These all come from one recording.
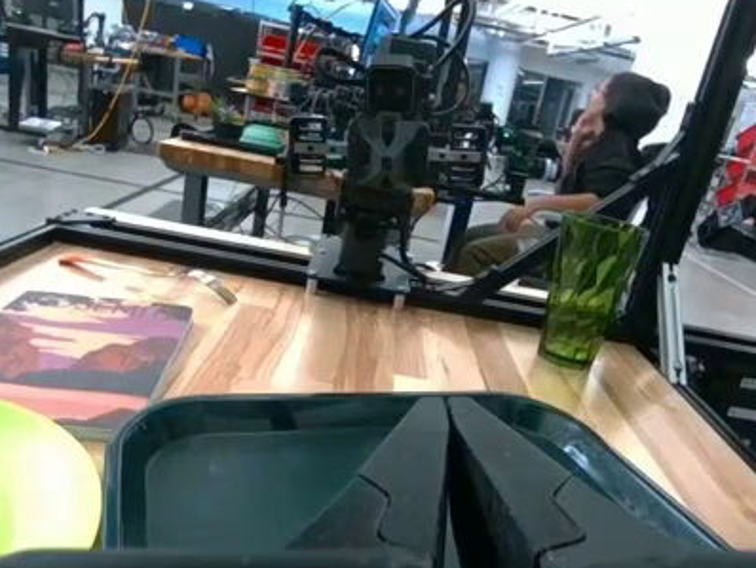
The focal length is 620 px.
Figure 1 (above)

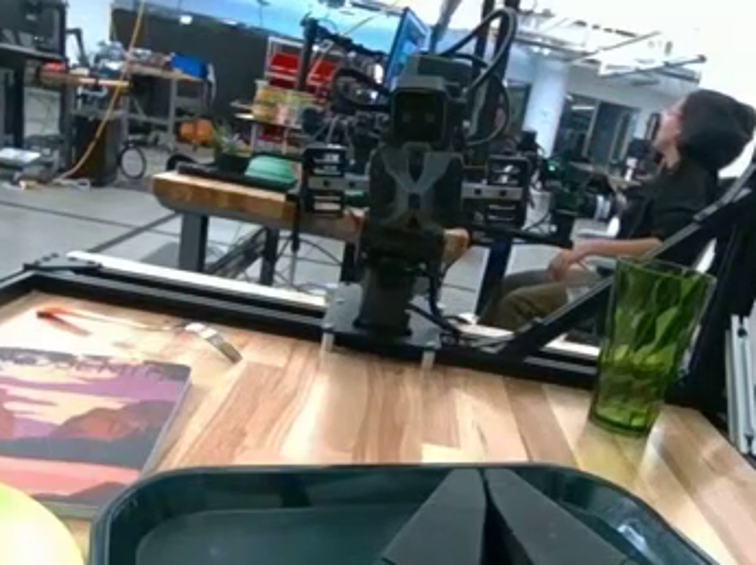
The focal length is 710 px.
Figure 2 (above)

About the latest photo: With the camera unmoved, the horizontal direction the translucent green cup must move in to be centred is left.
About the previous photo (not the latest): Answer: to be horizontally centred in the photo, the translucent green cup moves left.
